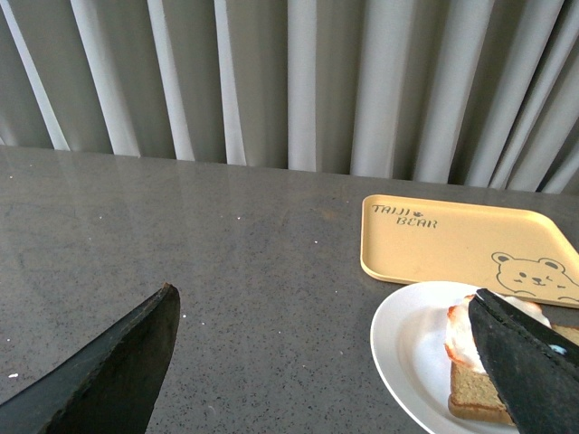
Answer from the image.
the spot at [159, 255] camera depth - 51.4 cm.
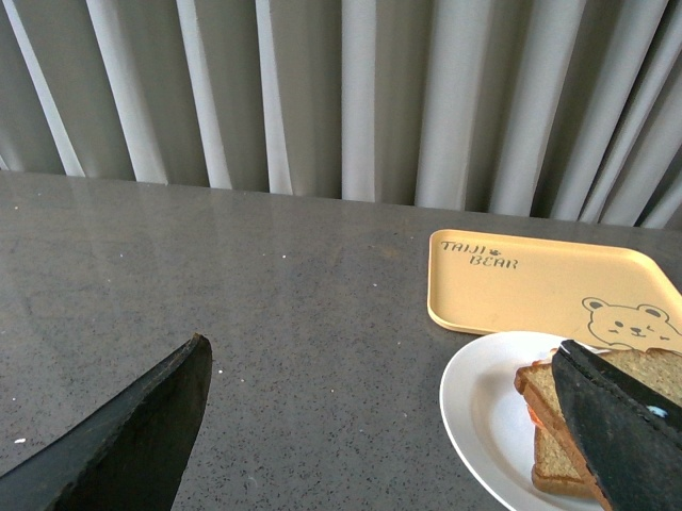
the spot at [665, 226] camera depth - 67.6 cm.
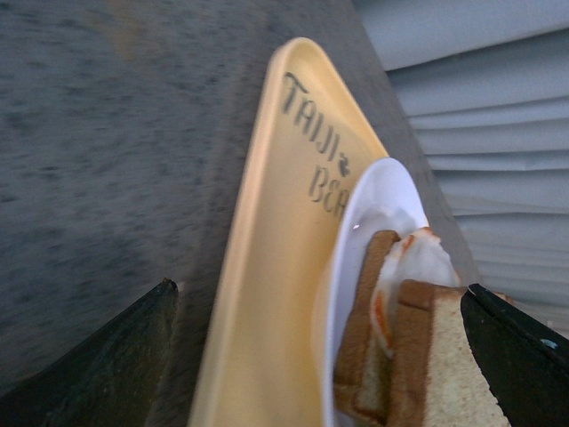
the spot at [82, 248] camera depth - 9.6 cm.
